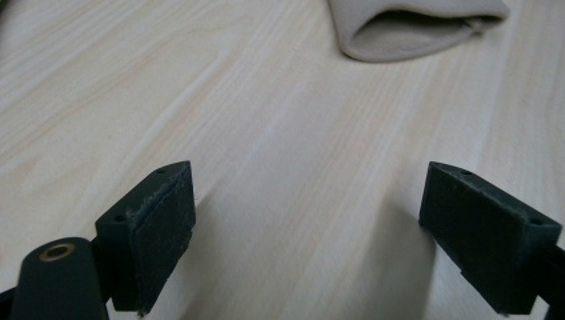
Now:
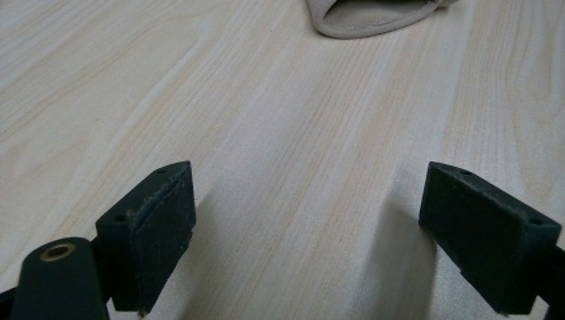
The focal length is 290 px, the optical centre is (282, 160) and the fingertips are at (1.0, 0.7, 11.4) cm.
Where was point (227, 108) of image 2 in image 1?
[244, 132]
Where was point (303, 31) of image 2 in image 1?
[328, 52]
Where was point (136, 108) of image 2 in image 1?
[150, 127]
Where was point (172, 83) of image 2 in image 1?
[189, 101]
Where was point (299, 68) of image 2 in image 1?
[322, 92]
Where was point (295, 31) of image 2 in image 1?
[319, 51]
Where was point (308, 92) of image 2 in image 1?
[331, 119]
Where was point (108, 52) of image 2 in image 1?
[125, 65]
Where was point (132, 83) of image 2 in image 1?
[148, 99]
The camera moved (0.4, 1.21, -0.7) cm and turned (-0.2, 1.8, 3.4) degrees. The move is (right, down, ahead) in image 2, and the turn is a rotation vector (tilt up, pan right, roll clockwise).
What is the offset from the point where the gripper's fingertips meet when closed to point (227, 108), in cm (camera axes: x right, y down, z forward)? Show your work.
Match in image 1: (244, 132)
Lens distortion: small
Without the rotation = (244, 132) rotated by (0.2, -1.8, -3.4) degrees = (233, 133)
Disparity in y = 133 - 108 = 25 px
Pixels from centre = 133 - 160 = -27 px
Depth = (focal length · move down - pixels from centre · move ahead) / disparity = (290 · 1.21 - (-27) · (-0.7)) / 25 = (350.9 - 18.9) / 25 = 332 / 25 = 13.3 cm
Right of the camera = (x - centre x) · depth / focal length = (227 - 282) · 13.3 / 290 = -2.5 cm
Down from the camera = (y - centre y) · depth / focal length = (108 - 160) · 13.3 / 290 = -2.4 cm
From the fingertips = (right, down, depth) - fingertips = (-2.5, -2.4, 13.3) - (1.0, 0.7, 11.4) = (-3.5, -3.1, 1.9) cm
Is that point where the fingertips would close? no
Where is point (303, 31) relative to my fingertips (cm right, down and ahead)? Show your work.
Match in image 1: (328, 52)
Lens distortion: small
Without the rotation = (328, 52) rotated by (0.2, -1.8, -3.4) degrees = (312, 49)
Disparity in y = 49 - 31 = 18 px
Pixels from centre = 49 - 160 = -111 px
Depth = (focal length · move down - pixels from centre · move ahead) / disparity = (290 · 1.21 - (-111) · (-0.7)) / 18 = (350.9 - 77.7) / 18 = 273.2 / 18 = 15.2 cm
Right of the camera = (x - centre x) · depth / focal length = (303 - 282) · 15.2 / 290 = 1.1 cm
Down from the camera = (y - centre y) · depth / focal length = (31 - 160) · 15.2 / 290 = -6.8 cm
From the fingertips = (right, down, depth) - fingertips = (1.1, -6.8, 15.2) - (1.0, 0.7, 11.4) = (0.1, -7.5, 3.8) cm
Is that point where the fingertips would close? no
